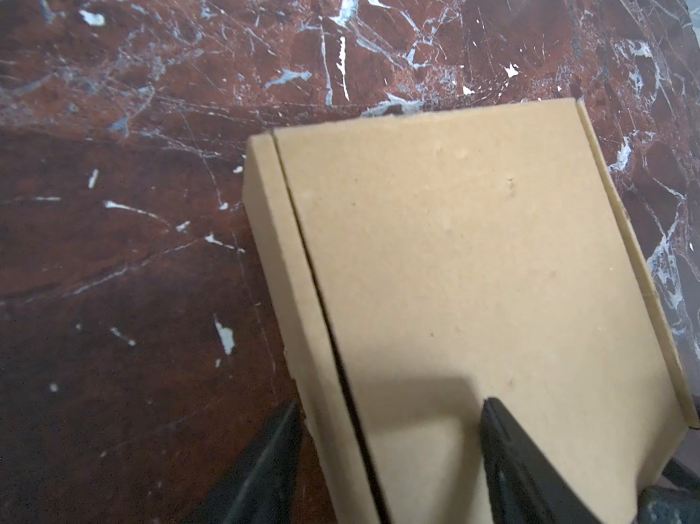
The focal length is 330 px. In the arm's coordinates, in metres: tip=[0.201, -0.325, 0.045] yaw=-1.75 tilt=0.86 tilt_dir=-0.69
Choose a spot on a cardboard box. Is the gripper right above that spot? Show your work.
Cardboard box: pixel (455, 265)
Going straight down, the gripper lands at: (390, 416)
Error right in the picture ≈ 0.018 m
Error up in the picture ≈ 0.042 m
Picture right, in the arm's axes = (cos(yaw), sin(yaw)) = (cos(-1.75), sin(-1.75)) = (-0.178, -0.984)
Picture up, in the arm's axes = (-sin(yaw), cos(yaw)) = (0.984, -0.178)
Move = error right × picture right + error up × picture up = 0.018 × (-0.178, -0.984) + 0.042 × (0.984, -0.178) = (0.038, -0.025) m
Target = tip + move = (0.201, -0.325) + (0.038, -0.025) = (0.239, -0.350) m
Length of the move = √(0.038² + (-0.025)²) = 0.045 m
Lined up (within 0.02 m)? 0.045 ≥ 0.02, so no
